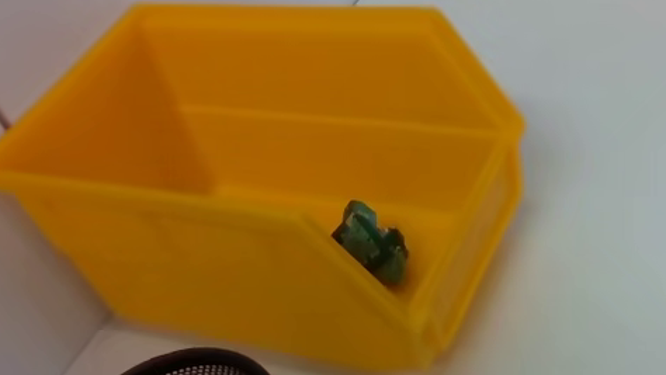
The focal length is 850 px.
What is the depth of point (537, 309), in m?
0.409
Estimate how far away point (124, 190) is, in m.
0.350
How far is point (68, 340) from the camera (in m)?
0.454
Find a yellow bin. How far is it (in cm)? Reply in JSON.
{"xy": [193, 160], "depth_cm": 49.5}
